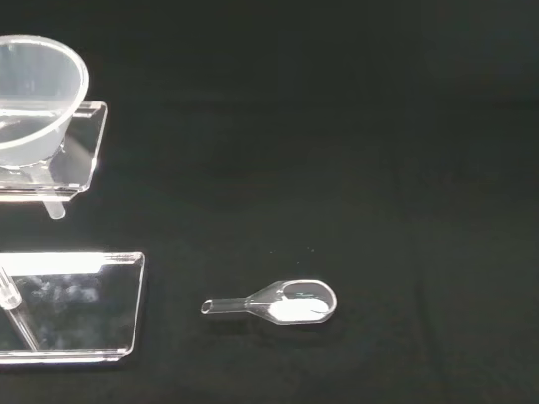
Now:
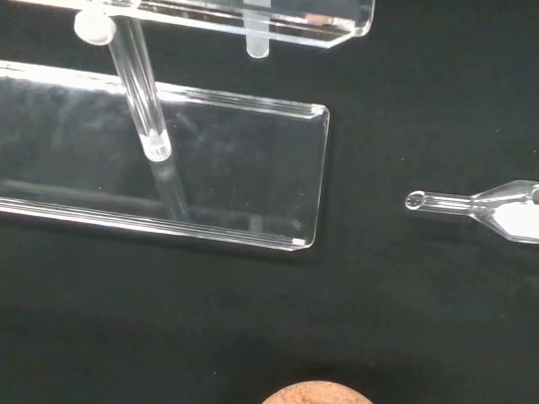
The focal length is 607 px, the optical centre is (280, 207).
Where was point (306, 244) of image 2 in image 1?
[126, 351]
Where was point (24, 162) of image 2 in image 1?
out of view
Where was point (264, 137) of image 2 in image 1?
[95, 280]
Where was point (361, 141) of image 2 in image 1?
[170, 272]
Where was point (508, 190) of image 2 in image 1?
[271, 289]
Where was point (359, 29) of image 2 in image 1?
[82, 188]
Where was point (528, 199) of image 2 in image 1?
[282, 293]
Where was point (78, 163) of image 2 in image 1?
out of view
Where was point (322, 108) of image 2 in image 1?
[140, 254]
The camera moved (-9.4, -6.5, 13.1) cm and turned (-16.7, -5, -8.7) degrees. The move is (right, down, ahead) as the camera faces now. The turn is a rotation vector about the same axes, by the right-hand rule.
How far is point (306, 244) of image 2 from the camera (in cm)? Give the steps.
Match in image 1: (126, 351)
Lens distortion: small
Without the rotation = (126, 351) rotated by (16.7, 5, 8.7) degrees = (178, 151)
Disparity in x = 178 − 306 = -128 px
Pixels from centre = 178 − 280 = -102 px
Depth = (focal length × move right − pixels from centre × move ahead) ÷ disparity = (607 × (-9.4) − (-102) × 13.1) ÷ (-128) = (-5705.8 − (-1336.2)) ÷ (-128) = -4369.6 ÷ (-128) = 34.1 cm
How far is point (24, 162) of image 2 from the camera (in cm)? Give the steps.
Match in image 1: out of view, so can't triangulate
Estimated depth ≈ 35.9 cm
